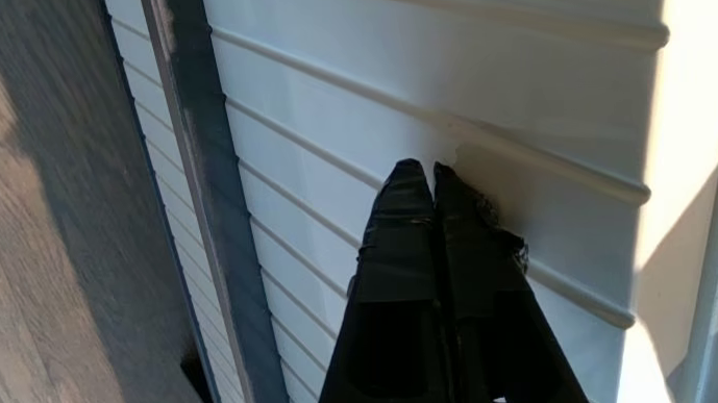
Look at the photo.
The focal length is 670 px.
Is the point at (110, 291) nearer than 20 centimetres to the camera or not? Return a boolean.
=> false
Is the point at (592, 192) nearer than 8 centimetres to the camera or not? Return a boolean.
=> false
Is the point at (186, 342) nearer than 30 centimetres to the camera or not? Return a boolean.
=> false
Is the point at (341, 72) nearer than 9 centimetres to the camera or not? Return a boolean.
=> false
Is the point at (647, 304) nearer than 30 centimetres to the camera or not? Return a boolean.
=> true
